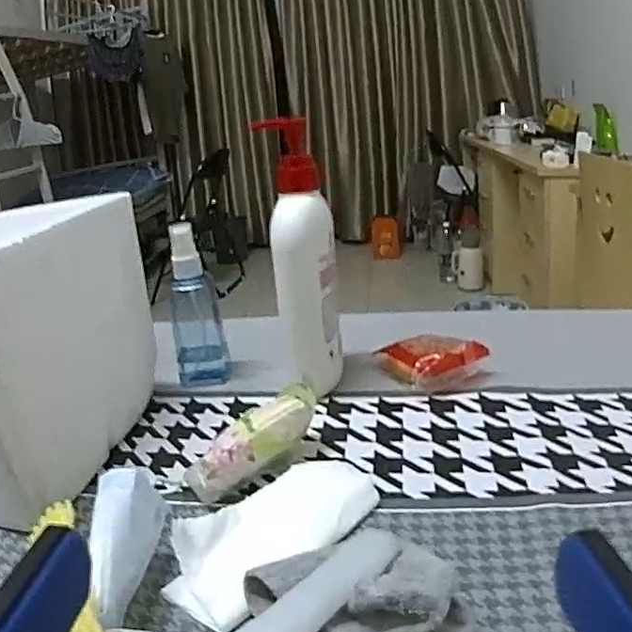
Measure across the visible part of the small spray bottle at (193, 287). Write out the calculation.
True size: about 13.3 cm
Edge pixels: (186, 220), (205, 386)
Size in pixels = sqrt((205 - 186)^2 + (386 - 220)^2) = 167 px
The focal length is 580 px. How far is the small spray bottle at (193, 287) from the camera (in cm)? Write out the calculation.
Depth = focal length * true size / size in pixels = 580 * 13.3 / 167 = 46.2 cm
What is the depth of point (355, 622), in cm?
21.6
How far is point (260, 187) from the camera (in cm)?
380.5
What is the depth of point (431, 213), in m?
3.389
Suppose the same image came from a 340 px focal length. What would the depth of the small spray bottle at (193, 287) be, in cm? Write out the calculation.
Depth = focal length * true size / size in pixels = 340 * 13.3 / 167 = 27.1 cm
